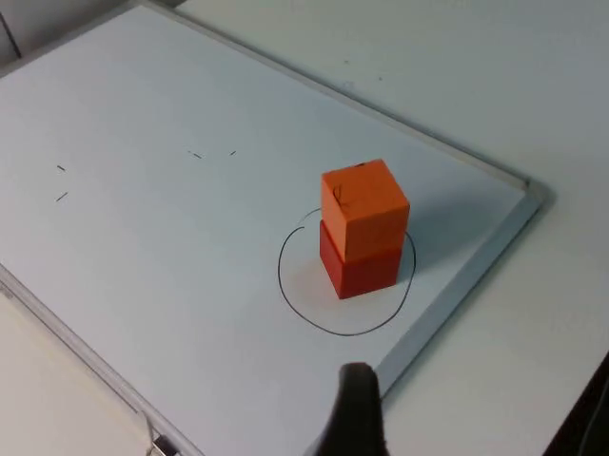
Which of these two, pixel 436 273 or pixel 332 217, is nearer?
pixel 332 217

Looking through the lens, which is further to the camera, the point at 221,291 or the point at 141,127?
the point at 141,127

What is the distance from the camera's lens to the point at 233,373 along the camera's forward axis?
44.3cm

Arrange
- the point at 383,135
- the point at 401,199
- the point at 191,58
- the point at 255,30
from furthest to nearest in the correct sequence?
1. the point at 255,30
2. the point at 191,58
3. the point at 383,135
4. the point at 401,199

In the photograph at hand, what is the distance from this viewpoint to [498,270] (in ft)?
1.66

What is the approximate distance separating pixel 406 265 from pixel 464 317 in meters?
0.07

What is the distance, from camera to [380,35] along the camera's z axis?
0.75m

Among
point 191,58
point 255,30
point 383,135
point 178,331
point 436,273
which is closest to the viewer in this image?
point 178,331

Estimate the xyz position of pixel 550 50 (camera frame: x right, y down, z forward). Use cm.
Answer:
(29.6, -22.9, 71.8)

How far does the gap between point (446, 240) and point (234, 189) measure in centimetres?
20.7

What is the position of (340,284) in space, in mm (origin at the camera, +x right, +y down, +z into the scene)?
(26, 37, 471)

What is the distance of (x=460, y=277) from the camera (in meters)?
0.50

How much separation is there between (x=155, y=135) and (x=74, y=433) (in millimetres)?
320

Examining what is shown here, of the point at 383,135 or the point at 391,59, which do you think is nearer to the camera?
the point at 383,135

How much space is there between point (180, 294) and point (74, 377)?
0.10 meters

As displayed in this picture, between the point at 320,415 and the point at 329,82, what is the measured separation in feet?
1.37

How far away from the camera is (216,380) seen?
44.0 centimetres

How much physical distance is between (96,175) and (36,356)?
0.20 meters

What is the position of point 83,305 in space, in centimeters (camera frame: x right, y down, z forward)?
(-18.6, 5.6, 48.8)

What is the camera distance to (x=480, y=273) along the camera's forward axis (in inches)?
19.71

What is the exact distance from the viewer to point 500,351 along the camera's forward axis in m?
0.46

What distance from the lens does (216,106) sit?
25.65 inches

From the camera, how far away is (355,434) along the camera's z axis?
0.283 ft
